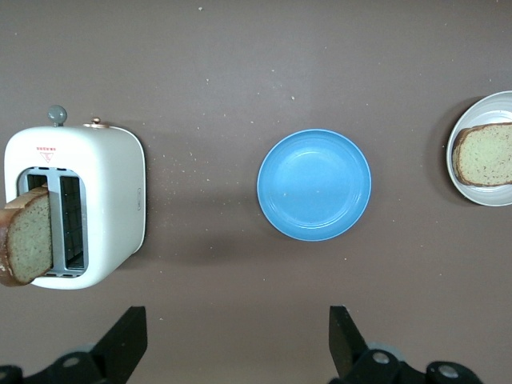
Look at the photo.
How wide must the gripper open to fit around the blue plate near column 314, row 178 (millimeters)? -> Approximately 198 mm
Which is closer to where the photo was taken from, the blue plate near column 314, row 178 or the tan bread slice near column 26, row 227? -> The tan bread slice
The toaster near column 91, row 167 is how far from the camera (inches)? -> Approximately 15.5 in
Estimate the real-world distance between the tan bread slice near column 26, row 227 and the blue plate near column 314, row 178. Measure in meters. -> Approximately 0.425 m
